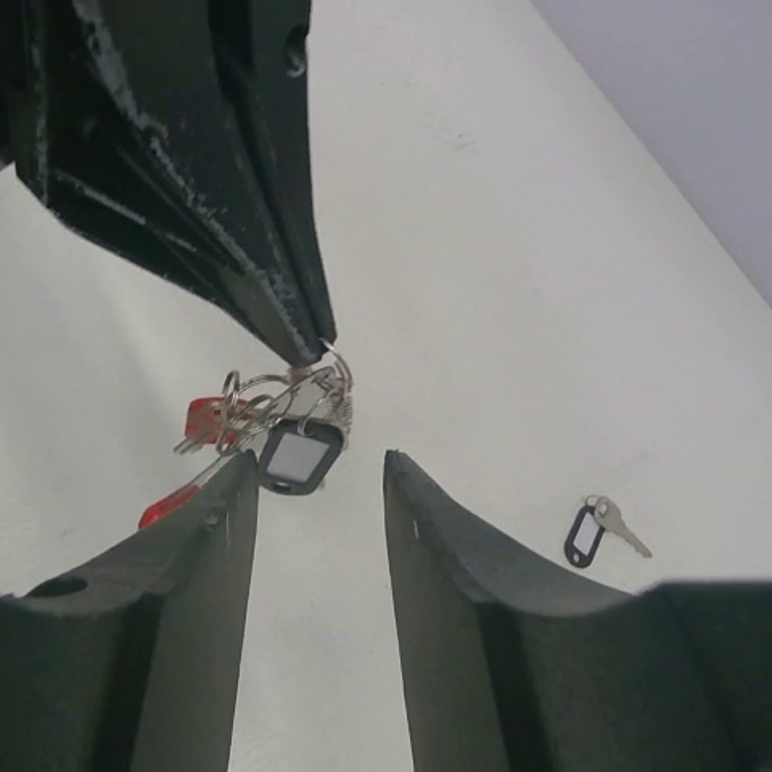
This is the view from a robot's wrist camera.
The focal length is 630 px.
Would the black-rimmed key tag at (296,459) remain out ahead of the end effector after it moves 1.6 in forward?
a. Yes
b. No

b

